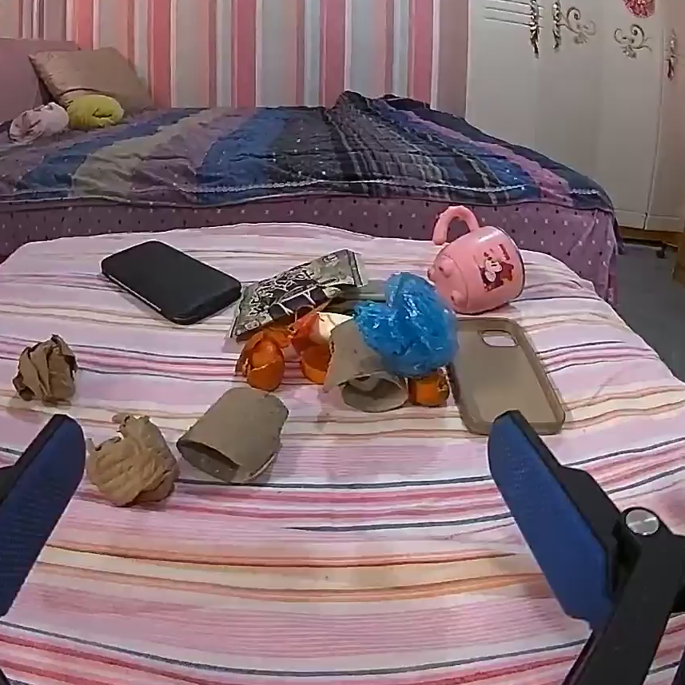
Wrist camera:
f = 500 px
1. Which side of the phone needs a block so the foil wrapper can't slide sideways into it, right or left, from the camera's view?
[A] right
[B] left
[A]
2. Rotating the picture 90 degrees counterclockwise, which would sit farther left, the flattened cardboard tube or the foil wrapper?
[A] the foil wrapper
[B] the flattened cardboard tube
[A]
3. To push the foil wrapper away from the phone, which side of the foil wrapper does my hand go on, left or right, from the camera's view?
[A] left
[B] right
[A]
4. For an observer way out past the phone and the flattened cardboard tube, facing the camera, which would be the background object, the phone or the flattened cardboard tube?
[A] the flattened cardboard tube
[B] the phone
[A]
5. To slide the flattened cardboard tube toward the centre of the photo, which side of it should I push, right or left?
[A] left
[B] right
[A]
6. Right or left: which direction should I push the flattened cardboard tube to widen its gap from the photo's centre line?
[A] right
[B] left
[B]
